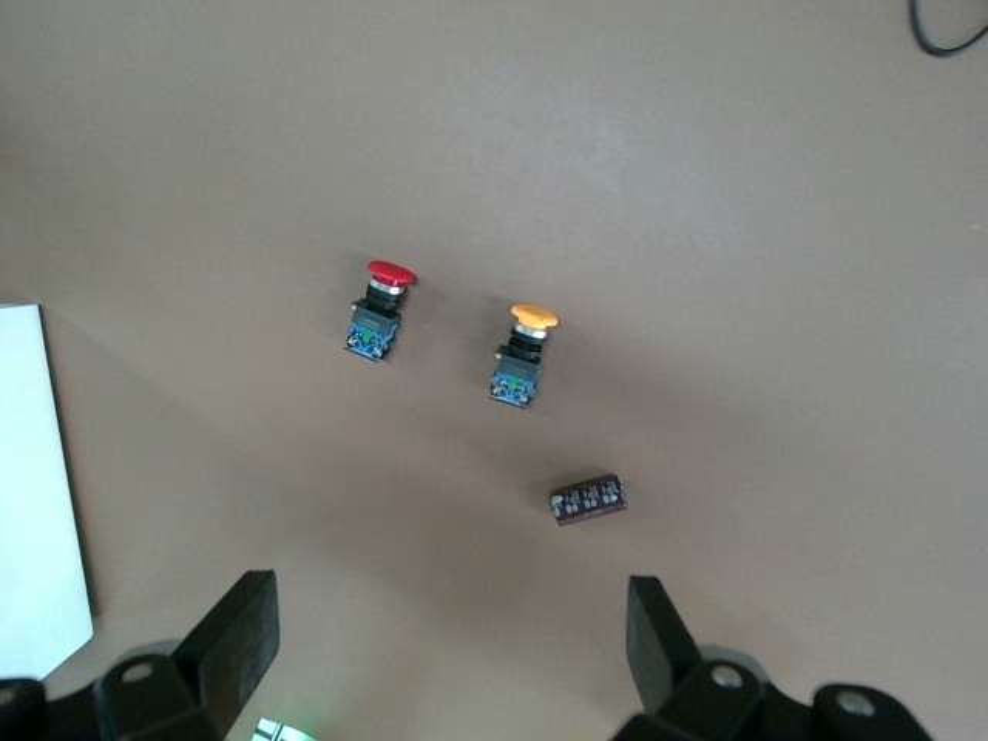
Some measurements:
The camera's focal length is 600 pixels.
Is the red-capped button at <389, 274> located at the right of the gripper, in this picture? No
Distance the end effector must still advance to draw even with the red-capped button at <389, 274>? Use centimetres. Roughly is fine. 33 centimetres.
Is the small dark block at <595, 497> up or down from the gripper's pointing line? For pointing at the small dark block at <595, 497>, the required vertical shift in the gripper's own frame is down.
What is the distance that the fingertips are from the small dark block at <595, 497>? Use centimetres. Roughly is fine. I'd put it at 36 centimetres.
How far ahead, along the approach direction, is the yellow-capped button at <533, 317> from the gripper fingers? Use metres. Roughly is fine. 0.32 metres from the fingertips.
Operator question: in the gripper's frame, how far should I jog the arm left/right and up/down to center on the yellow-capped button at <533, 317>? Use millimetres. Go 42 millimetres to the right and 67 millimetres up.
